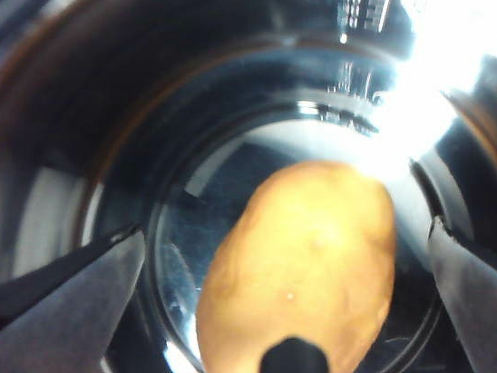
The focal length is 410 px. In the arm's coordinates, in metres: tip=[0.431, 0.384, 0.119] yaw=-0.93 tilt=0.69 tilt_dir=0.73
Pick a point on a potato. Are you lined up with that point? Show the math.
Potato: at (303, 269)
Spot straight below the gripper: (287, 233)
Offset right in the image ≈ 0.005 m
Offset up in the image ≈ -0.012 m
Image right, in the arm's axes = (cos(yaw), sin(yaw)) = (cos(-0.93), sin(-0.93)) = (0.598, -0.802)
Image up, in the arm's axes = (-sin(yaw), cos(yaw)) = (0.802, 0.598)
Move = offset right × image right + offset up × image up = 0.005 × (0.598, -0.802) + (-0.012) × (0.802, 0.598) = (-0.007, -0.011) m
Target = tip + move = (0.431, 0.384) + (-0.007, -0.011) = (0.424, 0.373) m
Distance to move = √((-0.007)² + (-0.011)²) = 0.013 m
Lined up (within 0.02 m)? 0.013 < 0.02, so yes
